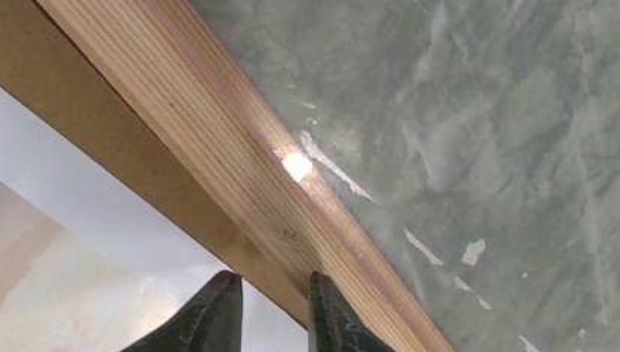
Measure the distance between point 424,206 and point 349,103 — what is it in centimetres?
3.7

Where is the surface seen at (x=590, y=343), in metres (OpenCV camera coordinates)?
(0.090, 0.054, 0.208)

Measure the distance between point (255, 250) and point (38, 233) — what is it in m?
0.051

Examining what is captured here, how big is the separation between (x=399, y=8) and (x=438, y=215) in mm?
56

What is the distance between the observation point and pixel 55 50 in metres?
0.133

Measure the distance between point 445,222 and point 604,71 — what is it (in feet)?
0.183

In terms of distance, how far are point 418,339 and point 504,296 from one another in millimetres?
29

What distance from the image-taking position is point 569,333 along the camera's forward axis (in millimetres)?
204

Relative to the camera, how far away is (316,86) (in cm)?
15.3

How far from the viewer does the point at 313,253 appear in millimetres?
165

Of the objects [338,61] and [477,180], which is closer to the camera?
[338,61]

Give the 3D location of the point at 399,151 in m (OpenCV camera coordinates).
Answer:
(0.022, -0.006, 0.165)

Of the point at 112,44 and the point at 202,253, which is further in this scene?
the point at 202,253

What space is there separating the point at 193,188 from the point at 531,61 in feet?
0.290

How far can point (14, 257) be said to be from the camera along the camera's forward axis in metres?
0.149

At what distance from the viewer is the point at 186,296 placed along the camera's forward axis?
16.3 cm

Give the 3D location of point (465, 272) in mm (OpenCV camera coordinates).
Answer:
(44, 28, 185)

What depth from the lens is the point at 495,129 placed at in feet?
0.553

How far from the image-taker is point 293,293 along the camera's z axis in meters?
0.170

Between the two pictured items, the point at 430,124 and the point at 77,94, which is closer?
the point at 77,94

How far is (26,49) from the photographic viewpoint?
0.132m
